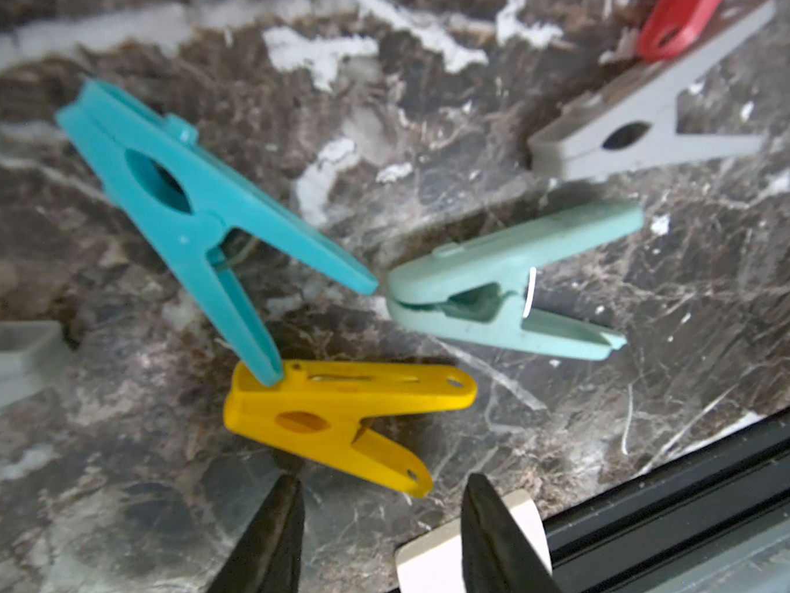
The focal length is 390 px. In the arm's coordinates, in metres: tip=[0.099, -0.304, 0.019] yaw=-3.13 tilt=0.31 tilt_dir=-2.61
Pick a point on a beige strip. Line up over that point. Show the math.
Beige strip: pixel (435, 576)
Spot straight below the gripper: (380, 499)
Gap right in the picture ≈ 0.020 m
Gap up in the picture ≈ -0.042 m
Picture right, in the arm's axes = (cos(yaw), sin(yaw)) = (cos(-3.13), sin(-3.13)) = (-1.000, -0.012)
Picture up, in the arm's axes = (-sin(yaw), cos(yaw)) = (0.012, -1.000)
Move = gap right * picture right + gap up * picture up = 0.020 * (-1.000, -0.012) + (-0.042) * (0.012, -1.000) = (-0.021, 0.042) m
Target = tip + move = (0.099, -0.304) + (-0.021, 0.042) = (0.078, -0.262) m
Distance to move = sqrt((-0.021)^2 + 0.042^2) = 0.047 m
Lined up before the move (within 0.02 m)? 0.047 >= 0.02, so no
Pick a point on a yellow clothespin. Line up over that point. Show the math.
Yellow clothespin: pixel (327, 412)
Spot straight below the gripper: (380, 499)
Gap right in the picture ≈ -0.012 m
Gap up in the picture ≈ 0.027 m
Picture right, in the arm's axes = (cos(yaw), sin(yaw)) = (cos(-3.13), sin(-3.13)) = (-1.000, -0.012)
Picture up, in the arm's axes = (-sin(yaw), cos(yaw)) = (0.012, -1.000)
Move = gap right * picture right + gap up * picture up = -0.012 * (-1.000, -0.012) + 0.027 * (0.012, -1.000) = (0.012, -0.027) m
Target = tip + move = (0.099, -0.304) + (0.012, -0.027) = (0.111, -0.331) m
Distance to move = sqrt(0.012^2 + (-0.027)^2) = 0.030 m
Lined up before the move (within 0.02 m)? 0.030 >= 0.02, so no
